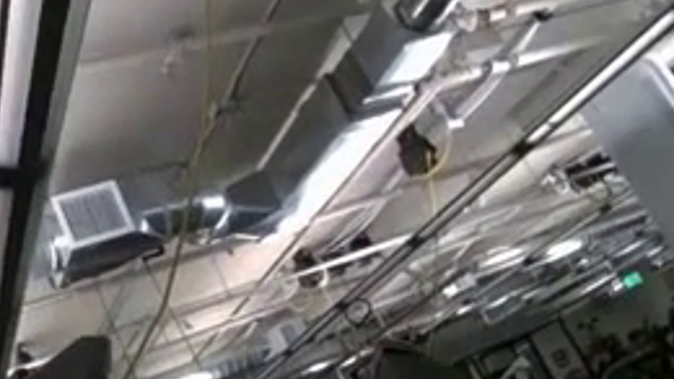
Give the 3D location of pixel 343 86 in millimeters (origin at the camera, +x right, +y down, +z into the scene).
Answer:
(11, -493, 4196)

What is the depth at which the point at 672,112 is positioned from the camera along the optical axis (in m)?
5.374

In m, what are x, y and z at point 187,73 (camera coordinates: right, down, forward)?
(-0.660, -0.507, 3.664)

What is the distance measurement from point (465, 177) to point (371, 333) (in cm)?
123.5

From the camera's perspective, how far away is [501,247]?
242.23 inches

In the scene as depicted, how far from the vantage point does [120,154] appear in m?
3.922

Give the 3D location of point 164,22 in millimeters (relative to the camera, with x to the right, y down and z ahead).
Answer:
(-685, -662, 3290)

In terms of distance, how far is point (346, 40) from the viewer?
410.0cm

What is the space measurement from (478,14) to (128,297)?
266.2 centimetres

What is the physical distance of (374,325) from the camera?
5978 millimetres

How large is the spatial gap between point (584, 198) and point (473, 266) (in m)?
0.881

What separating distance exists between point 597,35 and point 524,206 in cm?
143.4

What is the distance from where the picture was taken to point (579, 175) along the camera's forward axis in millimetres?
6007

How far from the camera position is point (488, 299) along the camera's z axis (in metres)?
6.301

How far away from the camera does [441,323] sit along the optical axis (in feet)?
20.370

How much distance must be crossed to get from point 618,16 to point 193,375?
3436 mm

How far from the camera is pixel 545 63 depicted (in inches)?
196.81

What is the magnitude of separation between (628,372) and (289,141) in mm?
3059
